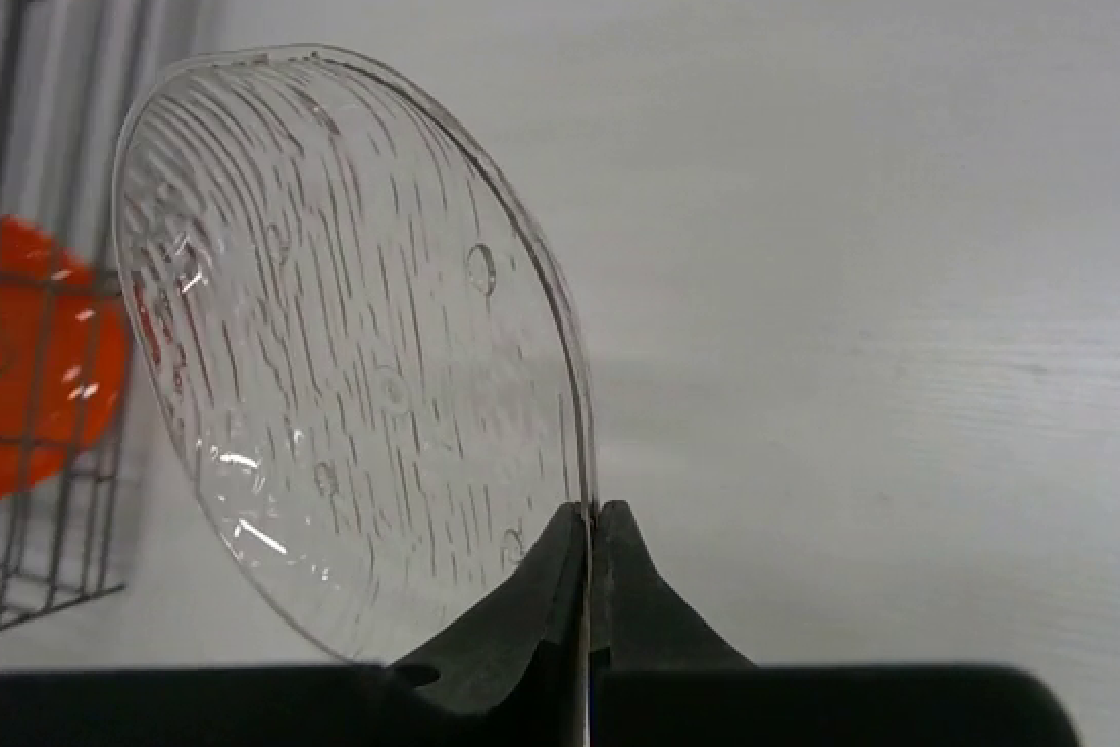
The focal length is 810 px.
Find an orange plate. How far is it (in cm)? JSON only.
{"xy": [76, 405], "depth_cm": 42.7}
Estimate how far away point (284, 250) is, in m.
0.181
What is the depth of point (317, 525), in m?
0.198
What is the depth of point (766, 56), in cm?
31.4
